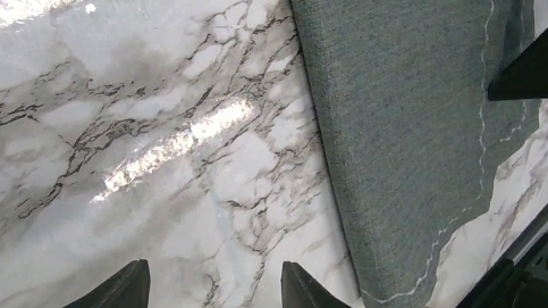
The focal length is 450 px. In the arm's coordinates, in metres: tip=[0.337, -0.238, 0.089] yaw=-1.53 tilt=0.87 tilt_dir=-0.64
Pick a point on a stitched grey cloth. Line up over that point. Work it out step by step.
Stitched grey cloth: pixel (405, 39)
Going straight down, the gripper lands at: (126, 227)
Offset right in the image ≈ 0.191 m
Offset up in the image ≈ 0.096 m
Image right, in the arm's axes = (cos(yaw), sin(yaw)) = (cos(-1.53), sin(-1.53)) = (0.041, -0.999)
Image up, in the arm's axes = (-sin(yaw), cos(yaw)) = (0.999, 0.041)
Move = offset right × image right + offset up × image up = 0.191 × (0.041, -0.999) + 0.096 × (0.999, 0.041) = (0.104, -0.187) m
Goal = tip + move = (0.337, -0.238) + (0.104, -0.187) = (0.441, -0.425) m
Distance to move = √(0.104² + (-0.187)²) = 0.214 m
Lined up before moving (within 0.02 m)? 0.214 ≥ 0.02, so no
